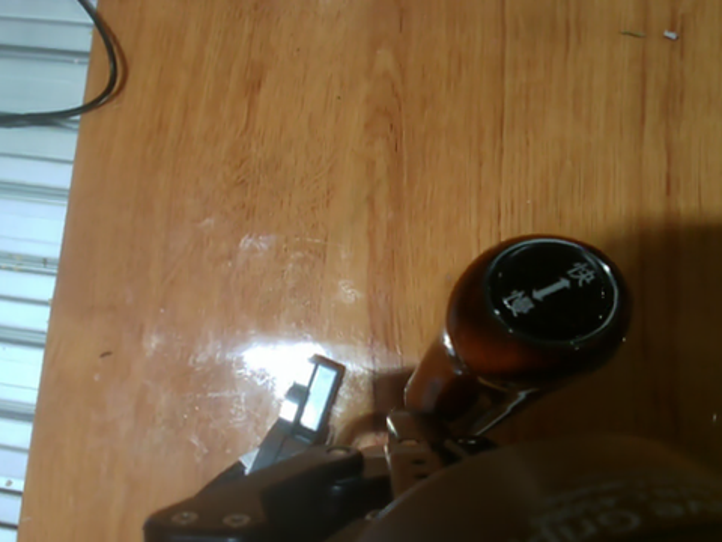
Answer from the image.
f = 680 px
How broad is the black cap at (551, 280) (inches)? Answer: 1.3
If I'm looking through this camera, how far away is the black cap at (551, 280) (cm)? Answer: 17.4
